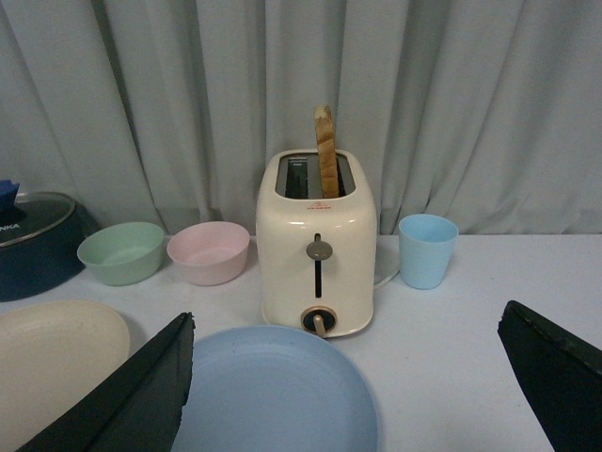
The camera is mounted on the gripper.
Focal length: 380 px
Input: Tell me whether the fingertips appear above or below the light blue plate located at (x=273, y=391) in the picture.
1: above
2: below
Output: 1: above
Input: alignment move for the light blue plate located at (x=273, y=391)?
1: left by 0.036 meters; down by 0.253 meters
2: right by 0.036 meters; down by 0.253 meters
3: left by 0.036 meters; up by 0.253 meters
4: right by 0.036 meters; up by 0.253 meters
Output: 1: left by 0.036 meters; down by 0.253 meters
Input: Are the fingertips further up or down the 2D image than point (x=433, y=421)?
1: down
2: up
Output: 2: up
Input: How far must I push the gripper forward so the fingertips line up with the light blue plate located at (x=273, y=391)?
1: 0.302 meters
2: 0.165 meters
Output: 2: 0.165 meters
